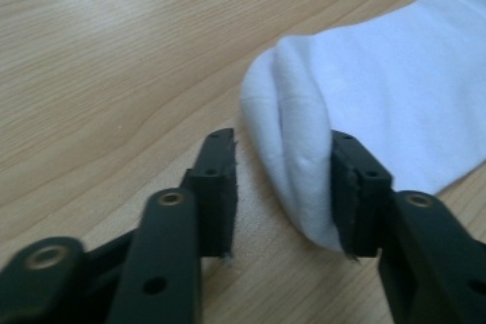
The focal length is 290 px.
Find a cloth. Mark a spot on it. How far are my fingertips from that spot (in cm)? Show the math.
Where the fingertips would meet: at (285, 167), depth ≈ 11.2 cm
Cloth: at (420, 78), depth ≈ 13.3 cm
Ahead = object depth - fingertip depth = 13.3 - 11.2 = 2.1 cm
Right of the fingertips ≈ 6.4 cm
Down from the fingertips ≈ -4.0 cm
Distance = sqrt(ahead^2 + right^2 + down^2) = sqrt(2.1^2 + 6.4^2 + (-4.0)^2) = 7.8 cm
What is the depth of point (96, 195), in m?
0.106
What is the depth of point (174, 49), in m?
0.136
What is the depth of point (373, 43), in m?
0.141
